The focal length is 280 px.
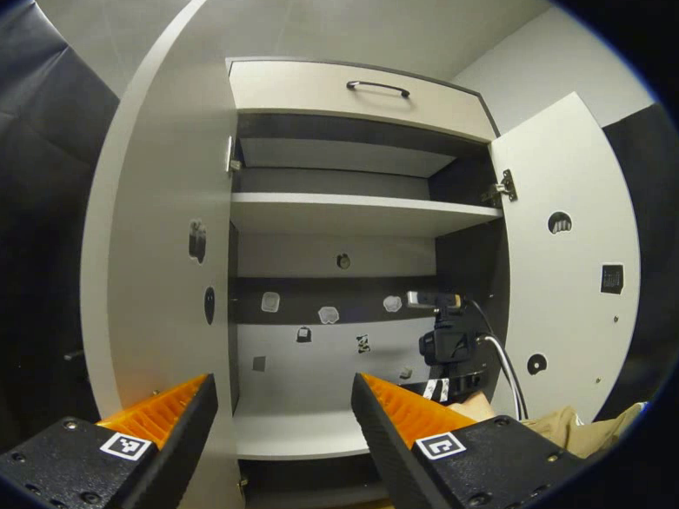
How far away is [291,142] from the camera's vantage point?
1.534 ft

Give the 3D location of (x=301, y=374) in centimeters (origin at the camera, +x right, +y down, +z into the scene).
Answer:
(-7.0, 28.7, 52.9)

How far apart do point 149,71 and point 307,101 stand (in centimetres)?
30.0

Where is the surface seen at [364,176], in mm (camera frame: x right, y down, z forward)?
(63, -201, 614)

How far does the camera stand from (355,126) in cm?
39.9

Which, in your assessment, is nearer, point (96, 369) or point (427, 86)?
point (96, 369)

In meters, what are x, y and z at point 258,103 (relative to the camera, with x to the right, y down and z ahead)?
(-0.104, -0.247, 0.332)

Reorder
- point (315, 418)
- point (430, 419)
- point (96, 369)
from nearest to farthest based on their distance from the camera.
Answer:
point (96, 369) → point (430, 419) → point (315, 418)

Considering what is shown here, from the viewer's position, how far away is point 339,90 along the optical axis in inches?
14.11

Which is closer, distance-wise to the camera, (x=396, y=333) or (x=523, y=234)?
(x=523, y=234)

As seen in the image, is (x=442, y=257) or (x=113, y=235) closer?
(x=113, y=235)

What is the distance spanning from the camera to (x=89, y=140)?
1.642 ft

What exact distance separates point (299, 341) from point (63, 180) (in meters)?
0.775

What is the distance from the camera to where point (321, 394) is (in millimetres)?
529

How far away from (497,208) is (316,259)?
371mm

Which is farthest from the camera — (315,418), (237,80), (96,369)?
(315,418)

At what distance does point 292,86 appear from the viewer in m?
0.345

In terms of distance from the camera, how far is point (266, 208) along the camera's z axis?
1.242 ft

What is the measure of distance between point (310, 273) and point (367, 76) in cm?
44.0

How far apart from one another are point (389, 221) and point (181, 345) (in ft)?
1.310

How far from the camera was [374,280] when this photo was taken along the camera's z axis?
588mm

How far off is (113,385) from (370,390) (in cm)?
11.7

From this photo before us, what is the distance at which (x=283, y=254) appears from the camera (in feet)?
1.830
